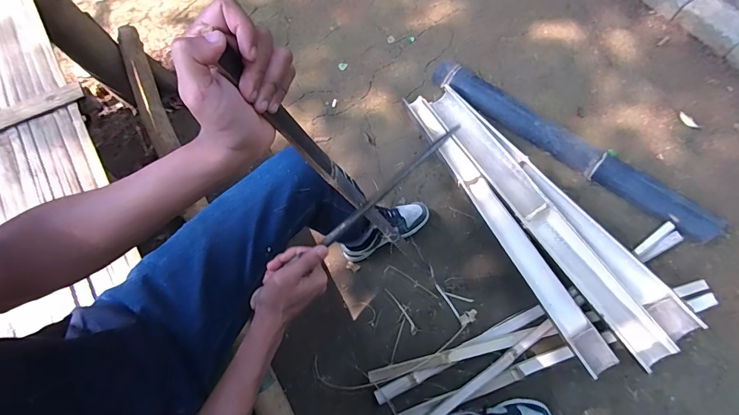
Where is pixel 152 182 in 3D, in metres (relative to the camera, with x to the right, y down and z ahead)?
(-0.177, -0.021, 0.315)

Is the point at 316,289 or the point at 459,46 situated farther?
the point at 459,46

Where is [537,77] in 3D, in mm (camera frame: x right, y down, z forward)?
(588, -457, 1358)

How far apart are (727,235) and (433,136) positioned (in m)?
0.854

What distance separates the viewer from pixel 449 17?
1472mm

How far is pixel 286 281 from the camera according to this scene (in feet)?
1.476

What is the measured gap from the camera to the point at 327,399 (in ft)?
2.990

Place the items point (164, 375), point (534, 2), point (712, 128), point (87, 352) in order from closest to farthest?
point (87, 352) < point (164, 375) < point (712, 128) < point (534, 2)

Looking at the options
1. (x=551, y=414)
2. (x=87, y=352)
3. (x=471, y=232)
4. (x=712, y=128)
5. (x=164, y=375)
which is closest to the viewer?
(x=87, y=352)

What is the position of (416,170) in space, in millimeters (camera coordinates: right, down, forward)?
(147, -116, 1206)

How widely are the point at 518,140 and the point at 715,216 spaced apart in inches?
21.87

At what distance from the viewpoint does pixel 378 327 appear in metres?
0.997

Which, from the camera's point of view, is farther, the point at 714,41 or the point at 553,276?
the point at 714,41

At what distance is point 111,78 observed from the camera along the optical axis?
3.966ft

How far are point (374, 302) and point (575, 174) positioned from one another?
2.337 ft

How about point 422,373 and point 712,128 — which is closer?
point 422,373

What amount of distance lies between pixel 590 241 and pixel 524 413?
18.22 inches

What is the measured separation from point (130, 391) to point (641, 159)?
139.5 cm

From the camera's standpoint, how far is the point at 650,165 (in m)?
1.191

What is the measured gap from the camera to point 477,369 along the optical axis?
0.927 metres

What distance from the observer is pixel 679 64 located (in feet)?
4.466

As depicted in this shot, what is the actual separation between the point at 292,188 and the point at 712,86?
4.962 ft

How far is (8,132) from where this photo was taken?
71.9 centimetres
